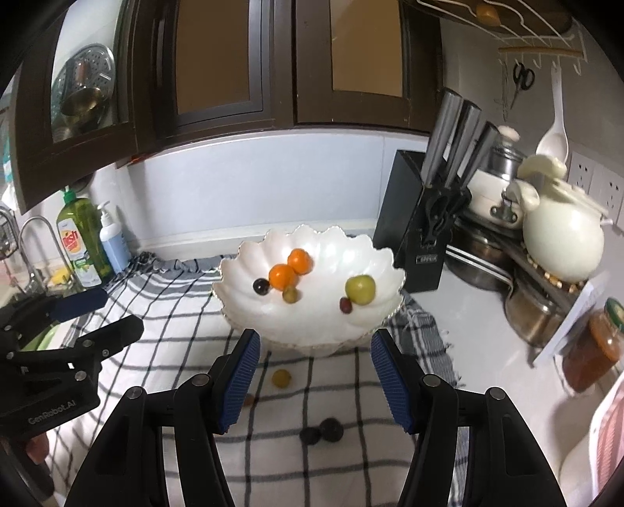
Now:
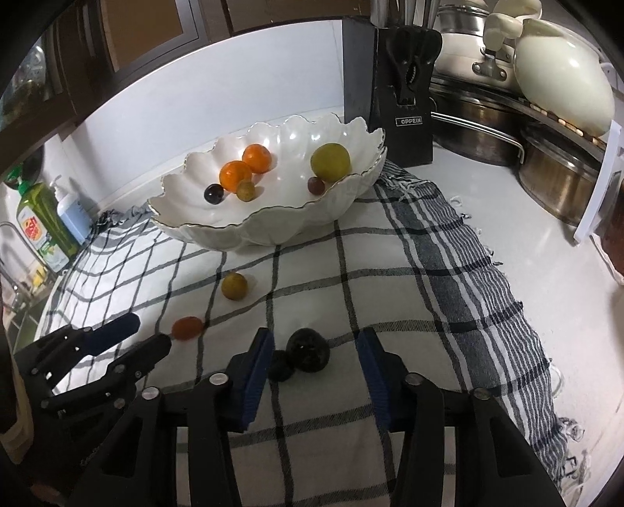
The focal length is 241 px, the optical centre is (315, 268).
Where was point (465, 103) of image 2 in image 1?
[475, 241]
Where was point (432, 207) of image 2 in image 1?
[427, 337]
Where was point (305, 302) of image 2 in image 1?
[329, 398]
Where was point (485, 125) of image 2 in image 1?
[487, 261]
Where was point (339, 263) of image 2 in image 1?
[355, 374]
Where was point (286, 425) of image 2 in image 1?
[310, 471]
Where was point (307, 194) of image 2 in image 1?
[338, 311]
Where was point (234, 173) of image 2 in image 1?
[282, 276]
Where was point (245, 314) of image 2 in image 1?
[287, 400]
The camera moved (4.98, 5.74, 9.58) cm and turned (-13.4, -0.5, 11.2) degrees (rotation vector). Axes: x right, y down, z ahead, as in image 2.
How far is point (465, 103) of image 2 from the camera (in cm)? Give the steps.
Match in image 1: (475, 241)
Lens distortion: too large to triangulate
Estimated depth ≈ 24.4 cm
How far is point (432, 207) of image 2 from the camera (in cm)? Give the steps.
Match in image 1: (427, 337)
Lens distortion: too large to triangulate
Estimated depth ≈ 23.2 cm
